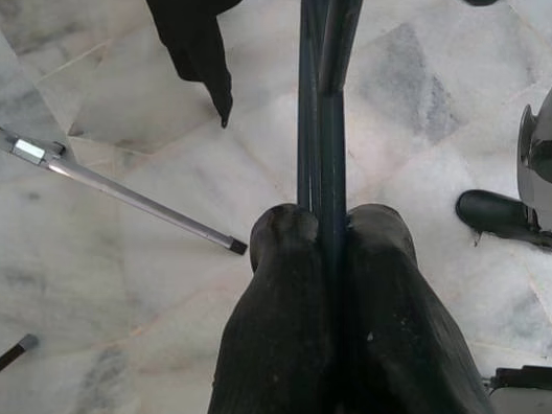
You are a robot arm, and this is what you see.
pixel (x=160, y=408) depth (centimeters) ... 71.3
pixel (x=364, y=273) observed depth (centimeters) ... 7.0
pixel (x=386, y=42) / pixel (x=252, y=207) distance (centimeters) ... 40.7
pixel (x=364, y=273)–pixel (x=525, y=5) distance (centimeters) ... 91.4
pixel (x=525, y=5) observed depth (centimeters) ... 76.3
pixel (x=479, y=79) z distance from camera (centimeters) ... 74.4
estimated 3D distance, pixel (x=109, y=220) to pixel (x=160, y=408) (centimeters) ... 35.6
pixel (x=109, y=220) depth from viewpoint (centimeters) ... 82.1
